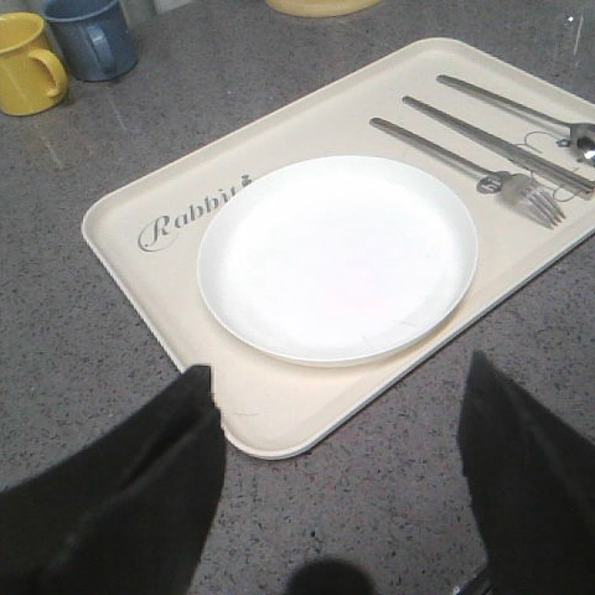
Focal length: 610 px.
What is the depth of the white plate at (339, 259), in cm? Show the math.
Actual span: about 18.0 cm
Edges: (198, 260), (476, 260)
Apparent span = 476 - 198 = 278 px
Distance from the camera = focal length * actual span / apparent span = 610 * 18.0 / 278 = 39.5 cm
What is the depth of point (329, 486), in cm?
31.3
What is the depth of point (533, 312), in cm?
37.3
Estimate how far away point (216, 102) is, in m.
0.56
